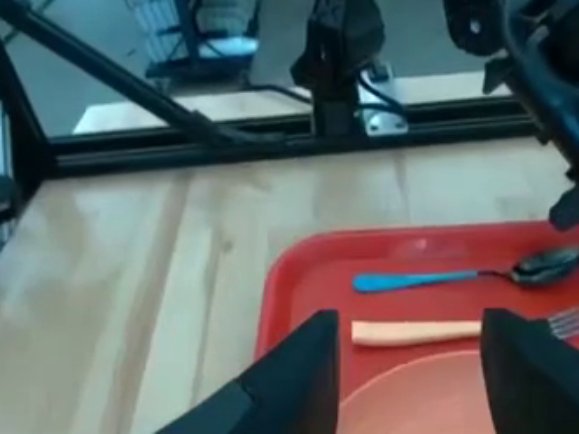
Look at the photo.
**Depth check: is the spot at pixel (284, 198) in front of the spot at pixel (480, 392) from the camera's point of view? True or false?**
False.

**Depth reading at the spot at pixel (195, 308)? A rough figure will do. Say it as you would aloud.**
Five hundred eleven millimetres.

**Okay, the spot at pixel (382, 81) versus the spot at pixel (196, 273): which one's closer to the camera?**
The spot at pixel (196, 273).

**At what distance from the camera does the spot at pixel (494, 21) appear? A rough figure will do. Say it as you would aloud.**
Four hundred forty-eight millimetres.

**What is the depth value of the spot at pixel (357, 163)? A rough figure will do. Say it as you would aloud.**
Six hundred fifty-eight millimetres.

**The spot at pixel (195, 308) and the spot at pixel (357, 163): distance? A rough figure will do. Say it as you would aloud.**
Two hundred sixty-three millimetres.

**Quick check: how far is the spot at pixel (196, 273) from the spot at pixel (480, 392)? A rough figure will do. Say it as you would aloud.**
Two hundred eighty-three millimetres.

